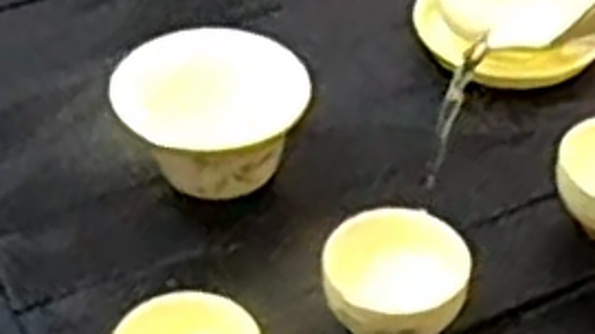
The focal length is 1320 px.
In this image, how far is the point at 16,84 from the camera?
699 millimetres

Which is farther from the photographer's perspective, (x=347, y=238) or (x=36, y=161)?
(x=36, y=161)

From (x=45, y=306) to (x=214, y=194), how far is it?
0.091m

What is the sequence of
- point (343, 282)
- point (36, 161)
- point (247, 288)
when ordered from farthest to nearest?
1. point (36, 161)
2. point (247, 288)
3. point (343, 282)

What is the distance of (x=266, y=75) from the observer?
60.7cm

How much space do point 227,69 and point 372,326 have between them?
0.151 metres

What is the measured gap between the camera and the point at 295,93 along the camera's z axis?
599 millimetres

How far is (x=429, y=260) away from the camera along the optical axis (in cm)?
54.2

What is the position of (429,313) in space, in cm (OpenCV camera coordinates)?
(5.3, 5.8, 52.8)

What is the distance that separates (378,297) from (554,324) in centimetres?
9.2

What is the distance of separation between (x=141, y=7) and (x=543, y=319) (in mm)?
311

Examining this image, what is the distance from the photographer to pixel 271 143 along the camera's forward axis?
58.2cm

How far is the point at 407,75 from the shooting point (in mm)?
687

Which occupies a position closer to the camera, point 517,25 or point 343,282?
point 517,25

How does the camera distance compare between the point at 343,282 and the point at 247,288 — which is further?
the point at 247,288

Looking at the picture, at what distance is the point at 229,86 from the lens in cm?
60.1

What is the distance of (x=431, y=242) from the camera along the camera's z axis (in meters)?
0.548

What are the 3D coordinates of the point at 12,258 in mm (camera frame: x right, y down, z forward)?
(-131, 42, 603)

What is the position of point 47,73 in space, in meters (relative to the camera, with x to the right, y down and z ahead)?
(-0.135, -0.050, 0.706)

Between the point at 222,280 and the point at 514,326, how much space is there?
0.131 metres

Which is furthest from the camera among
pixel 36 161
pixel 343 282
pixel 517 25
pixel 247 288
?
pixel 36 161

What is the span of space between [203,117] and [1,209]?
0.117m

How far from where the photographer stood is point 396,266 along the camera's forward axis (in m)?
0.539
